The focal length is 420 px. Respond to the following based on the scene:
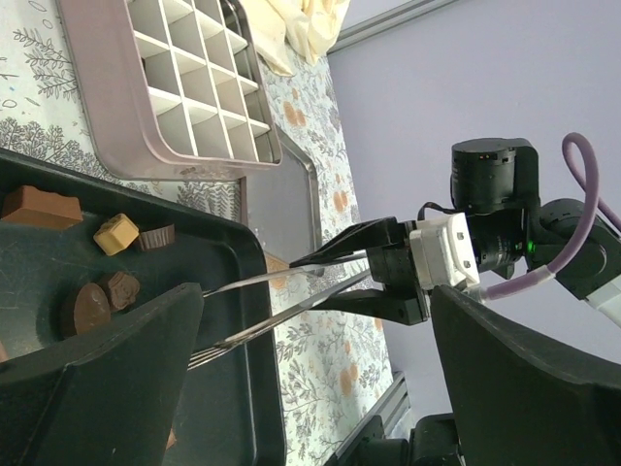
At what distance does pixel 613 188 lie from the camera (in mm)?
727

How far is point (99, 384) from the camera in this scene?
0.266 feet

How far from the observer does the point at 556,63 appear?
767 mm

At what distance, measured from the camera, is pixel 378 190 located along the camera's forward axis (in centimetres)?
89.6

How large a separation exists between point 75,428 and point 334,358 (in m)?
0.53

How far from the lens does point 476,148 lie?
35.1 centimetres

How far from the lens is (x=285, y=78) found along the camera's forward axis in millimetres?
653

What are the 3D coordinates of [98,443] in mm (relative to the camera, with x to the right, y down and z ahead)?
(-41, 41, 81)

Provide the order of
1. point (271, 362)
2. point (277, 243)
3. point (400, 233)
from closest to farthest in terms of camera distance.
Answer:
point (400, 233) < point (271, 362) < point (277, 243)

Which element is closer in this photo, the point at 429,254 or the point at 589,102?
the point at 429,254

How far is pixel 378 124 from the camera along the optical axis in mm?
900

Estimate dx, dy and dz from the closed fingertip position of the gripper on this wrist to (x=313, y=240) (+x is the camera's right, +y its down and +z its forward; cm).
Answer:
(0.3, -1.0, 45.2)

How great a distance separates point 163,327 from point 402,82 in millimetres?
876

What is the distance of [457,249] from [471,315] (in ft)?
0.57

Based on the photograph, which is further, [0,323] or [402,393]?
[402,393]

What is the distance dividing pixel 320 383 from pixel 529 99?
25.85 inches

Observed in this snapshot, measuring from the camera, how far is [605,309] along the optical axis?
35.8cm

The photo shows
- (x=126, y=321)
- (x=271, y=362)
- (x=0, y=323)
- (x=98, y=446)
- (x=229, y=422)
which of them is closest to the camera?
(x=98, y=446)

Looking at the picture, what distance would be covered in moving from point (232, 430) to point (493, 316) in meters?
0.32

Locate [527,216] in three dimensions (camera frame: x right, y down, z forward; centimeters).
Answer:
(19.2, -1.5, 36.2)

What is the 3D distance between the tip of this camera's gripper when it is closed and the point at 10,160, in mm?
182

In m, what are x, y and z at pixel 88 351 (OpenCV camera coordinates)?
(-0.044, 0.024, 0.084)

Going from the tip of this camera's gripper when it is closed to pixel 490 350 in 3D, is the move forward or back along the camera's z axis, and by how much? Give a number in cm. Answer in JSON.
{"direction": "back", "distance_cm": 5.4}

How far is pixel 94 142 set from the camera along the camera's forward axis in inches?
11.69

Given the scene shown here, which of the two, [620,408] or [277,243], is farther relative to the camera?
[277,243]

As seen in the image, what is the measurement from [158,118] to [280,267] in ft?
0.79

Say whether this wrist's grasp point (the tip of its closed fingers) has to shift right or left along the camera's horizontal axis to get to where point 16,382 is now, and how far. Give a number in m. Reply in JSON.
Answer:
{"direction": "left", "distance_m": 0.046}
